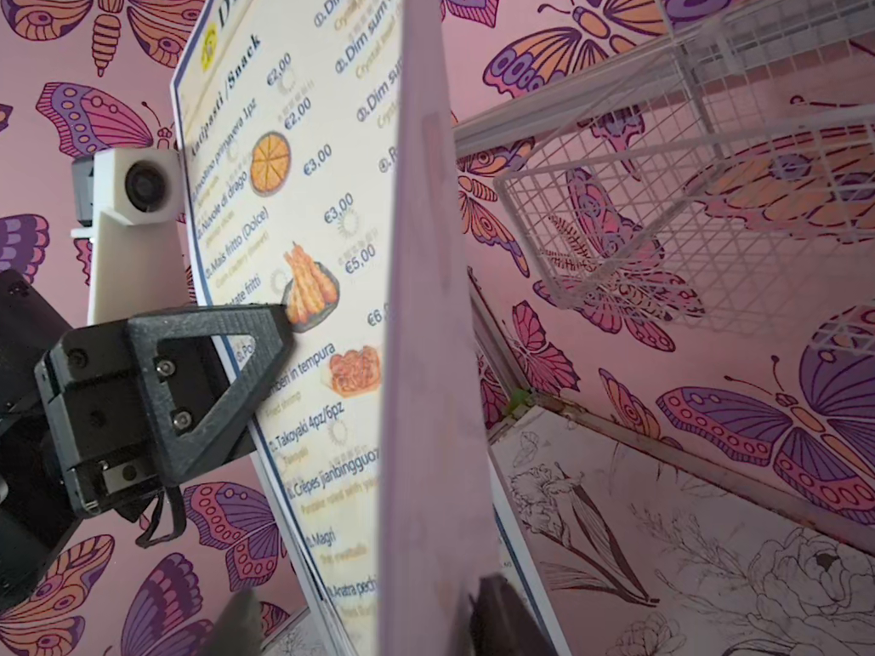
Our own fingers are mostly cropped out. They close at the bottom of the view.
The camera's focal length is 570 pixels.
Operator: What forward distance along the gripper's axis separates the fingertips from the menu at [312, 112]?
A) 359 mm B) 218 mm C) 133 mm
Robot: C
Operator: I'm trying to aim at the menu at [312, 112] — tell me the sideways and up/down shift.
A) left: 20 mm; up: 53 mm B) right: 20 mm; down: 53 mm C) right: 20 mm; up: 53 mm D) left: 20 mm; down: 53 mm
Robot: A
